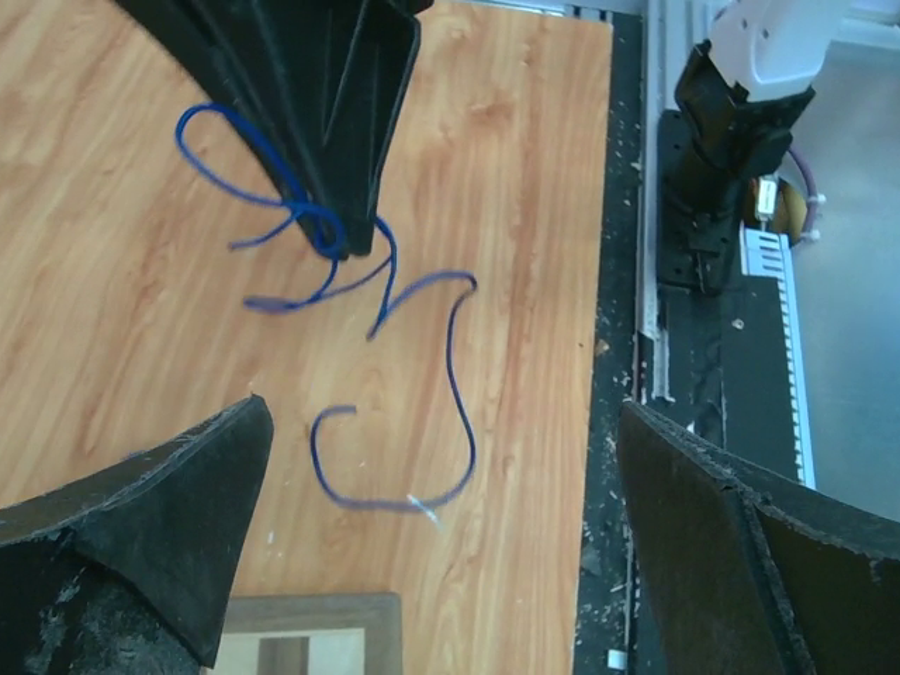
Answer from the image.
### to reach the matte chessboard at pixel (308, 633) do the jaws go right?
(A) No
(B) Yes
(A) No

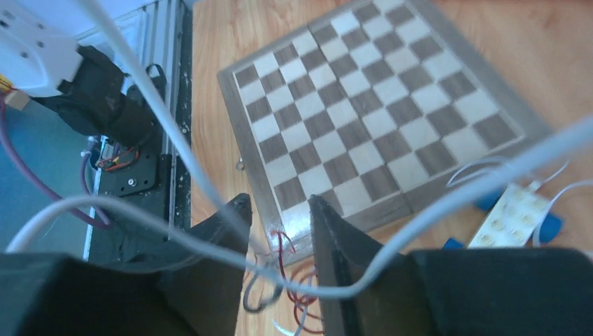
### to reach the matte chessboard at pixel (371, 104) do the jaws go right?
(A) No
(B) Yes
(B) Yes

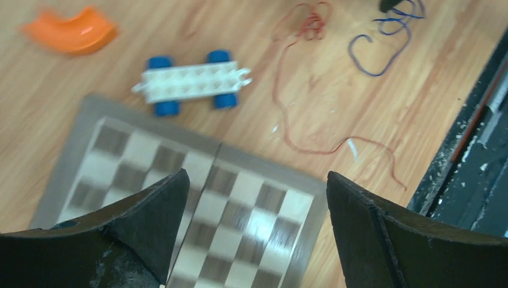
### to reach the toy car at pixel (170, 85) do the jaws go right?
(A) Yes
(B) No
(B) No

